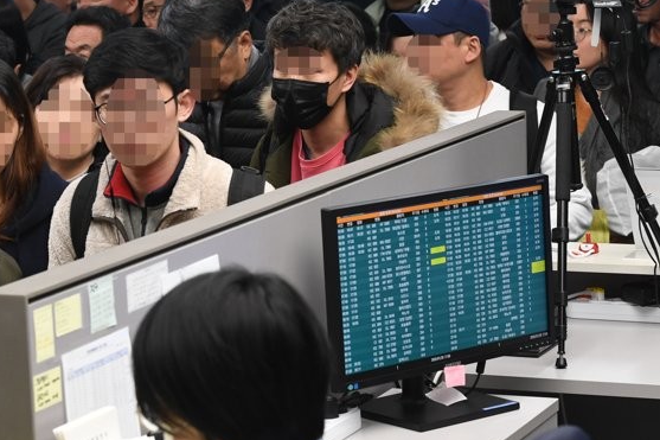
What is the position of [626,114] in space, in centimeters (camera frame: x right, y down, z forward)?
(90, -32, 457)

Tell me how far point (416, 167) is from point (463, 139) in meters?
0.29

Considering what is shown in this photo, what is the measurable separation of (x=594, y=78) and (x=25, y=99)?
1360 mm

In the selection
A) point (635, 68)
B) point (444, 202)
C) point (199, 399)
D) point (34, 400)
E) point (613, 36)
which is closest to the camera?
point (199, 399)

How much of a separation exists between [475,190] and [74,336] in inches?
44.6

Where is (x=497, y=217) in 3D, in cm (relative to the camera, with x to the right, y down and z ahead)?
(35, -1, 315)

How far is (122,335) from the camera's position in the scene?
2.33 meters

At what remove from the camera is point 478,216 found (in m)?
3.12

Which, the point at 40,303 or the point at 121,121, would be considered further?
the point at 121,121

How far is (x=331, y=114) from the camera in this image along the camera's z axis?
3.78 meters

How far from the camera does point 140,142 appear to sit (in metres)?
3.06

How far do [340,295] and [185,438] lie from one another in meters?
1.21

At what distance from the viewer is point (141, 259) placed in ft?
7.81

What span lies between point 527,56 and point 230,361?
3781 millimetres

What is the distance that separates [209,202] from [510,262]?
0.65m

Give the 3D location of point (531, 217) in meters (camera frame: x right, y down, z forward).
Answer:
(0.43, -0.01, 3.22)

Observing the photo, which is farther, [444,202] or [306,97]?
[306,97]

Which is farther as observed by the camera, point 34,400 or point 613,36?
point 613,36

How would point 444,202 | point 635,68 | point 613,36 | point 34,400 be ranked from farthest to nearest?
point 635,68 > point 613,36 > point 444,202 > point 34,400

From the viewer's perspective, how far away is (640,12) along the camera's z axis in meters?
5.76

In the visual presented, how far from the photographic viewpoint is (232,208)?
2.75 meters

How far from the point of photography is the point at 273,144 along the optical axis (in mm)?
3906

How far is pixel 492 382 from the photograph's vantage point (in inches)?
132
